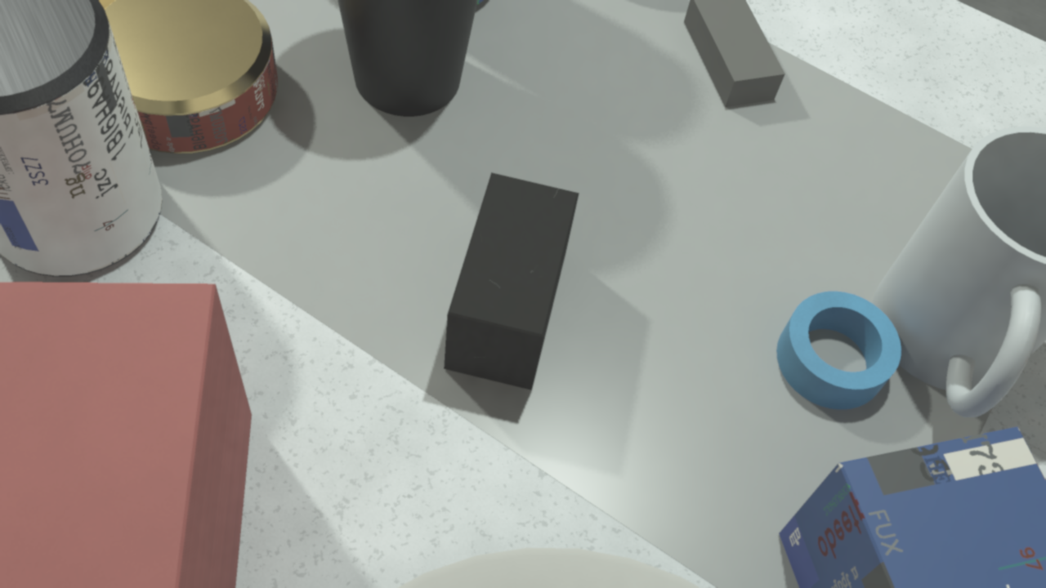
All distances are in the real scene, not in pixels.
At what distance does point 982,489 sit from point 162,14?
0.40 m

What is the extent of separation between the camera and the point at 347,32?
1.610 ft

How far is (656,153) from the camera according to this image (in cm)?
52.6

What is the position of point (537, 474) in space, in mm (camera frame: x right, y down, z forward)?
(6, 73, 429)

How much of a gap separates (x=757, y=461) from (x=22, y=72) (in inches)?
12.45

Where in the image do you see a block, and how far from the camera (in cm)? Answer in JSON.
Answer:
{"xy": [734, 51], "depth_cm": 54.2}

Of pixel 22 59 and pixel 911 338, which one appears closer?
pixel 22 59

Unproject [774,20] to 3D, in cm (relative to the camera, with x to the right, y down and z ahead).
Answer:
(13.8, -15.0, 58.5)

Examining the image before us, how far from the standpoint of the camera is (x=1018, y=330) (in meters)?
0.39

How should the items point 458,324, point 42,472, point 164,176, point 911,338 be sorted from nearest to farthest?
point 42,472 < point 458,324 < point 911,338 < point 164,176

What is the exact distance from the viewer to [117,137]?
1.360 ft

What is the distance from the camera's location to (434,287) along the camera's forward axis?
18.59 inches

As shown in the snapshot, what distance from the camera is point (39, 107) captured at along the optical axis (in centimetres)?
37.3

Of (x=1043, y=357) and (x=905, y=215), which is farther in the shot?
(x=905, y=215)

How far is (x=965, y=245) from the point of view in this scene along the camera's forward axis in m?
0.41

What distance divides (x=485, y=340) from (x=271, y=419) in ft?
0.30

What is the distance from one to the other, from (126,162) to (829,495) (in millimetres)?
298

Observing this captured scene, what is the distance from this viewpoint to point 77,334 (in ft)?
1.09
